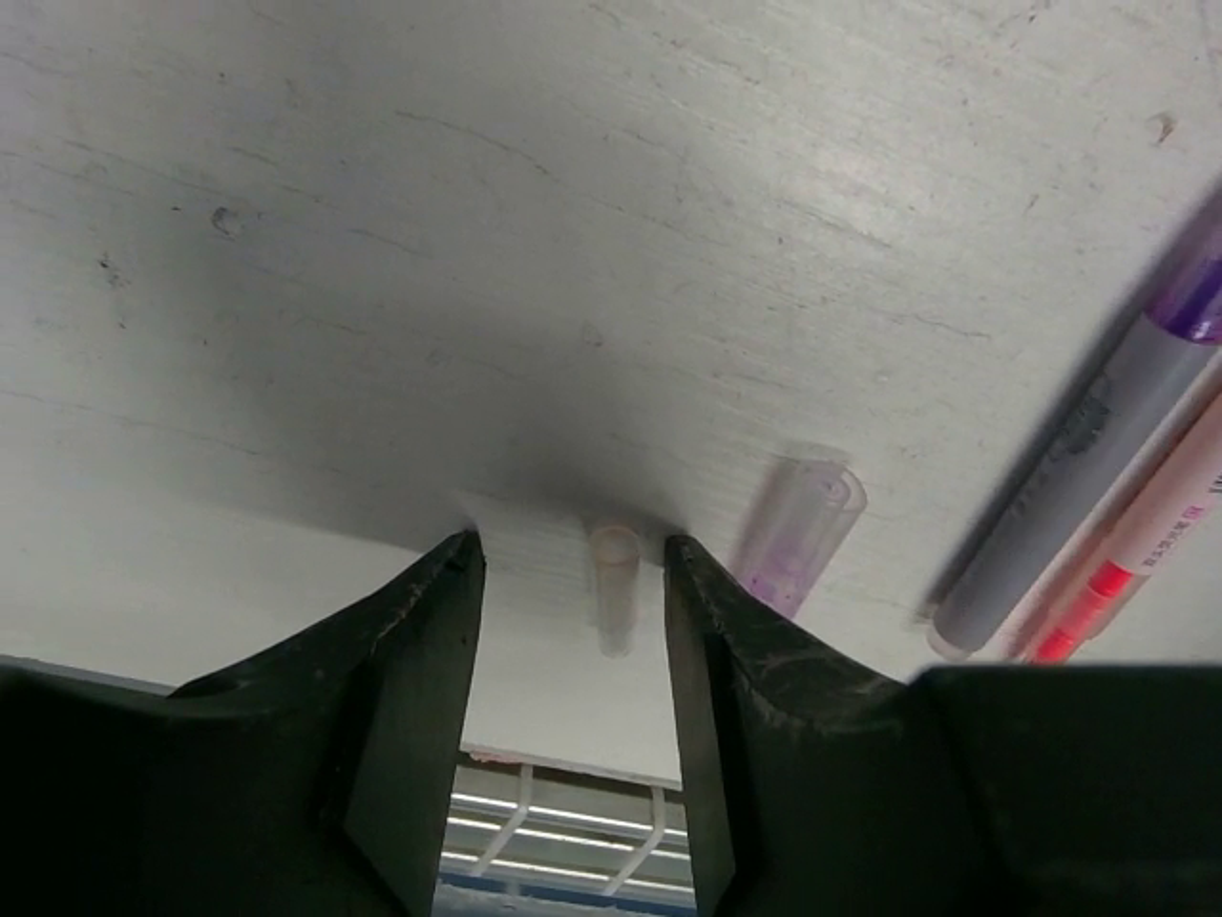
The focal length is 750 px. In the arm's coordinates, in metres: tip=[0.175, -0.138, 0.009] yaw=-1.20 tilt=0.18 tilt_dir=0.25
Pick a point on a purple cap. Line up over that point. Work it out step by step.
Purple cap: pixel (1186, 310)
Going straight down, the gripper lands at: (569, 547)
Error right in the image ≈ 0.093 m
Error up in the image ≈ 0.056 m
Image right, in the arm's axes = (cos(yaw), sin(yaw)) = (cos(-1.20), sin(-1.20)) = (0.362, -0.932)
Image up, in the arm's axes = (-sin(yaw), cos(yaw)) = (0.932, 0.362)
Move = error right × image right + error up × image up = 0.093 × (0.362, -0.932) + 0.056 × (0.932, 0.362) = (0.086, -0.066) m
New position = tip + move = (0.175, -0.138) + (0.086, -0.066) = (0.261, -0.204) m
Length of the move = √(0.086² + (-0.066)²) = 0.108 m
Lined up already (within 0.02 m)? 0.108 ≥ 0.02, so no
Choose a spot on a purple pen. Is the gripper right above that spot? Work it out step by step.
Purple pen: pixel (1169, 344)
Going straight down, the gripper lands at: (569, 547)
Error right in the image ≈ 0.092 m
Error up in the image ≈ 0.050 m
Image right, in the arm's axes = (cos(yaw), sin(yaw)) = (cos(-1.20), sin(-1.20)) = (0.362, -0.932)
Image up, in the arm's axes = (-sin(yaw), cos(yaw)) = (0.932, 0.362)
Move = error right × image right + error up × image up = 0.092 × (0.362, -0.932) + 0.050 × (0.932, 0.362) = (0.080, -0.068) m
New position = tip + move = (0.175, -0.138) + (0.080, -0.068) = (0.255, -0.206) m
Length of the move = √(0.080² + (-0.068)²) = 0.105 m
Lined up (within 0.02 m)? 0.105 ≥ 0.02, so no
